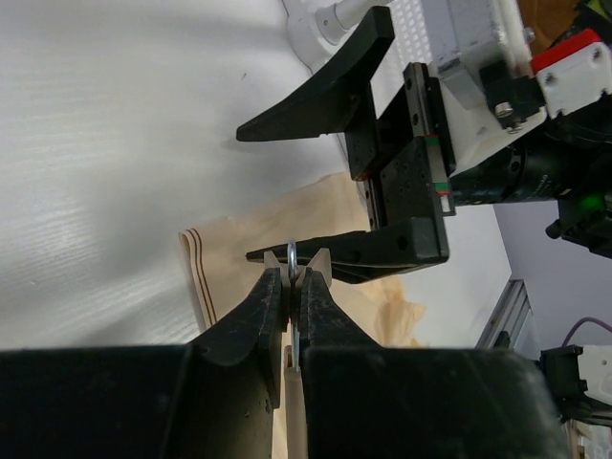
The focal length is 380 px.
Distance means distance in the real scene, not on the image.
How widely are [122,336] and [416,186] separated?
17.2 centimetres

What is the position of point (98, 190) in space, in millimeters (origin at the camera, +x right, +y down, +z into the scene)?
(-116, -24, 204)

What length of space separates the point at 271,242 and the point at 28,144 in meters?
0.162

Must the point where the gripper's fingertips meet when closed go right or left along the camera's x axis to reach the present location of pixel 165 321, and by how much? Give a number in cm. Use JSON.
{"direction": "left", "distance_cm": 7.8}

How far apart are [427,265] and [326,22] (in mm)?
273

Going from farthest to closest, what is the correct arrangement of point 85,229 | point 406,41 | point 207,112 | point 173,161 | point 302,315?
point 406,41 → point 207,112 → point 173,161 → point 85,229 → point 302,315

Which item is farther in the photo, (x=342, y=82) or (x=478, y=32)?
(x=342, y=82)

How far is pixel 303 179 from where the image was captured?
0.335m

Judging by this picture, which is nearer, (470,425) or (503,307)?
(470,425)

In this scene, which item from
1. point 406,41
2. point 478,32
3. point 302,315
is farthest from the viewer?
point 406,41

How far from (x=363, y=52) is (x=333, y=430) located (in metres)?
0.196

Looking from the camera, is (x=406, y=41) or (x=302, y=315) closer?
(x=302, y=315)

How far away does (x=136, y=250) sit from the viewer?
0.703 ft

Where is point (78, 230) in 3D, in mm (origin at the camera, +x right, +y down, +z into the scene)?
(-120, -2, 194)

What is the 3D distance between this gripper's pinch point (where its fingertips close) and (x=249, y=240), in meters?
0.132

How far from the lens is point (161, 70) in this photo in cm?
24.6

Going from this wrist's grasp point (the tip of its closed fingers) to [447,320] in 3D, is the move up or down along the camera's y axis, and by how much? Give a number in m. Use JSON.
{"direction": "down", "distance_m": 0.100}

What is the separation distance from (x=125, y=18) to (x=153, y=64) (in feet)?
0.098

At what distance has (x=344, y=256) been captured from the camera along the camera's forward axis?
0.654 feet

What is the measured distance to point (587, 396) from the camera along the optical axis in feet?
1.554

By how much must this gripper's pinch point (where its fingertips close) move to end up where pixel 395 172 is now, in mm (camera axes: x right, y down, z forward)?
(52, -50, 51)

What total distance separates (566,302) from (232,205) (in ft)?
2.600

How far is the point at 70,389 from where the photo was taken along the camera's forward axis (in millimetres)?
32

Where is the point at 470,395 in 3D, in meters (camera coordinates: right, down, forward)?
(0.014, 0.014, 0.031)

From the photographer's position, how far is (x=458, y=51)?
0.126 meters

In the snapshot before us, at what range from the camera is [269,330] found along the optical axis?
8.7 centimetres

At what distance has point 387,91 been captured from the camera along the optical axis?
0.494 metres
